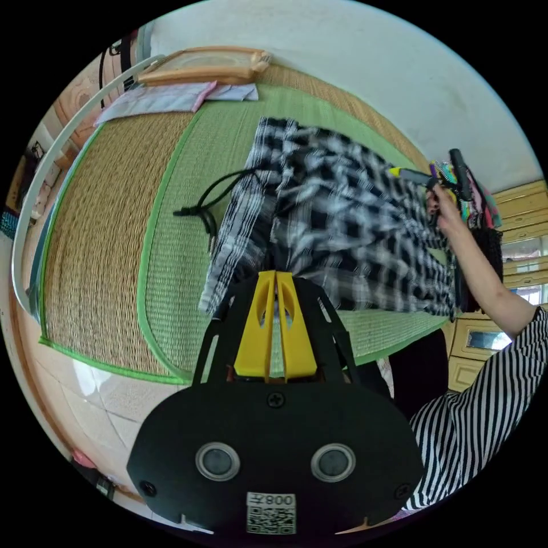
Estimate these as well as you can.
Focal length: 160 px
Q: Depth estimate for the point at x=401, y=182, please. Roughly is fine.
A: The point at x=401, y=182 sits about 36 centimetres away.
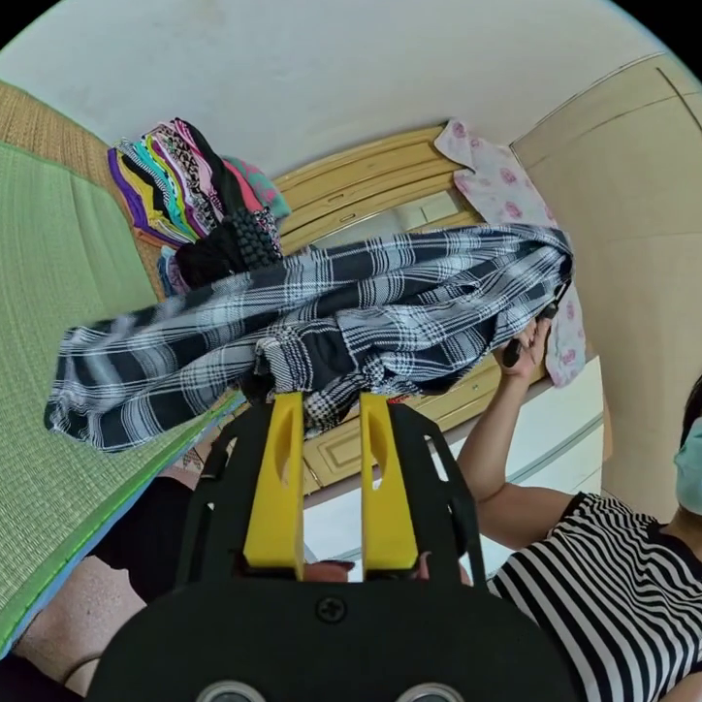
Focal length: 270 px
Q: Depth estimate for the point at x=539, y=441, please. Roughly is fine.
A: The point at x=539, y=441 sits about 184 centimetres away.
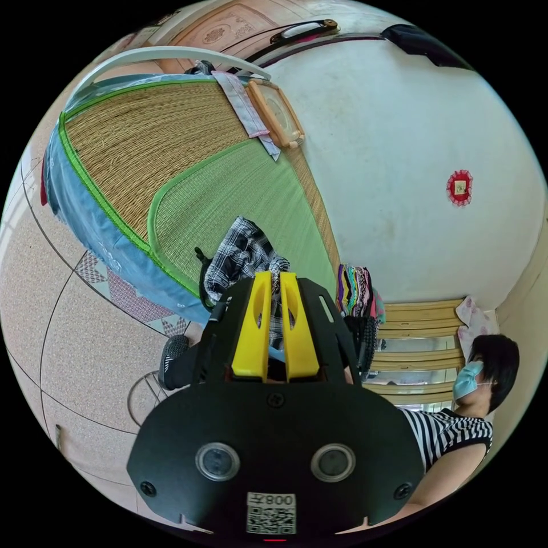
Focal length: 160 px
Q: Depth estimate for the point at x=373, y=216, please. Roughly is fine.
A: The point at x=373, y=216 sits about 96 centimetres away.
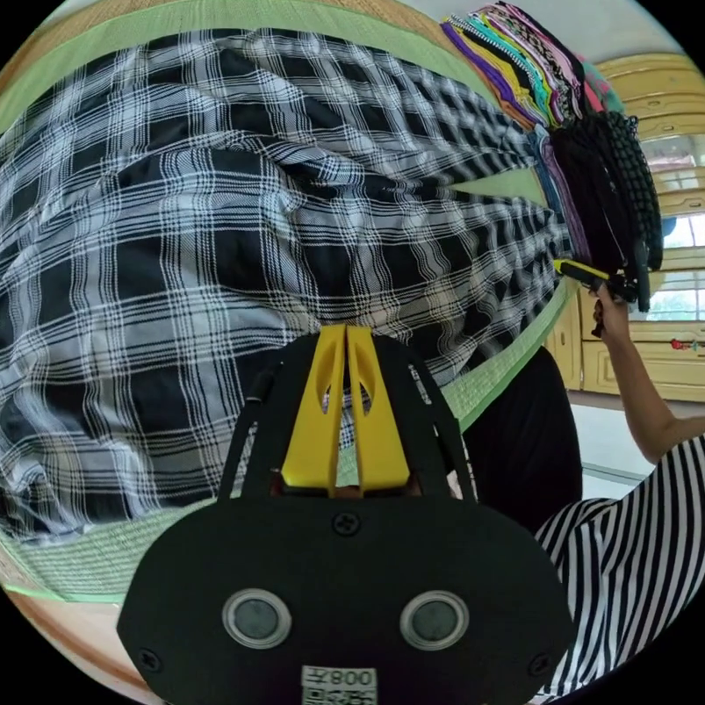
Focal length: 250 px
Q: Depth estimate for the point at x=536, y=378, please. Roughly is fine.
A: The point at x=536, y=378 sits about 34 centimetres away.
